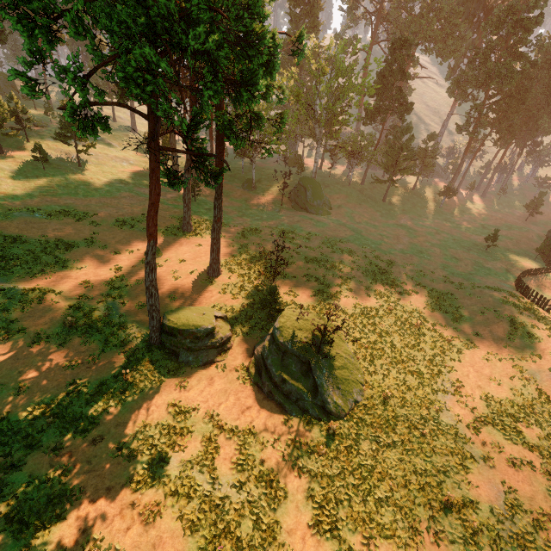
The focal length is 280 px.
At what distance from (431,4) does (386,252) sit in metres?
51.0

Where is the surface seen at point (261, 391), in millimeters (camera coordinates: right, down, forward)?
(-901, 7342, 17469)

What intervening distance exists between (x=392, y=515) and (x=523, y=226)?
60.9 m

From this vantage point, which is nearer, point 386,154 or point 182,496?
point 182,496

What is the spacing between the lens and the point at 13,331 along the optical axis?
1756 cm

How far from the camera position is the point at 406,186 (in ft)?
202

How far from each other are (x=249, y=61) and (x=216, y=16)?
1.65m

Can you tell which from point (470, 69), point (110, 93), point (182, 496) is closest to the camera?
point (182, 496)

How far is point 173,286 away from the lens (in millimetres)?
25062

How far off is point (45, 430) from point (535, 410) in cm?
2915

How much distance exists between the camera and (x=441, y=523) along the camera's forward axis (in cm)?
1277

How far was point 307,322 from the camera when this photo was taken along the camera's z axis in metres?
19.2

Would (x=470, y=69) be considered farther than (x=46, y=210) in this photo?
Yes

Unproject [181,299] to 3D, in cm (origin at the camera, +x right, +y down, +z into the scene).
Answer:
(-819, 206, 2392)

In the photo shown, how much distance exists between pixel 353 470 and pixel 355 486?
0.72m

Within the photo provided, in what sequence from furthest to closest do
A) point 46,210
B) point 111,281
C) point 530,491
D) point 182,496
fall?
1. point 46,210
2. point 111,281
3. point 530,491
4. point 182,496

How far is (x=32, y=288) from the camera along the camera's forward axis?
2044cm

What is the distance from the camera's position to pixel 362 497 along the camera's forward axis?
13438mm

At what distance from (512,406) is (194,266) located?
91.3ft

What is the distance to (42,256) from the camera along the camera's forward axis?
24.1m

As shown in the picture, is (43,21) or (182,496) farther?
(182,496)

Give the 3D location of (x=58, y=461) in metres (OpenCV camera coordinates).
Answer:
(-9.90, 8.49, 12.60)

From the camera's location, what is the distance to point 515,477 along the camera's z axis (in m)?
14.6
